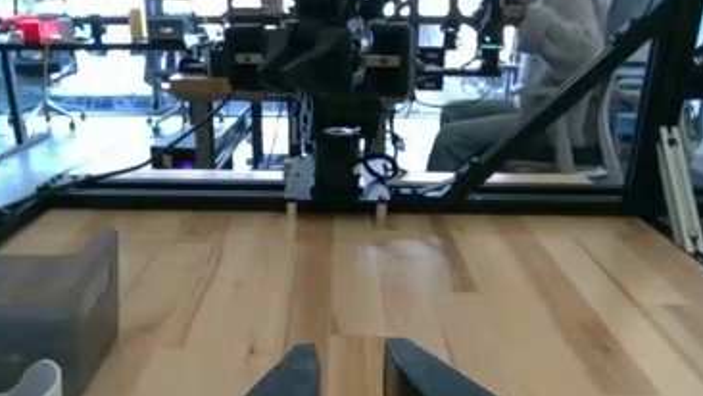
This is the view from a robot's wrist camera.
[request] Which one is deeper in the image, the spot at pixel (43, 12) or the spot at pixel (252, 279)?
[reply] the spot at pixel (43, 12)
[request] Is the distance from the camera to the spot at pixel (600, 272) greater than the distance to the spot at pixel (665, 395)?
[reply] yes
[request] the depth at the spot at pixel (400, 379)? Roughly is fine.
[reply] 89 mm
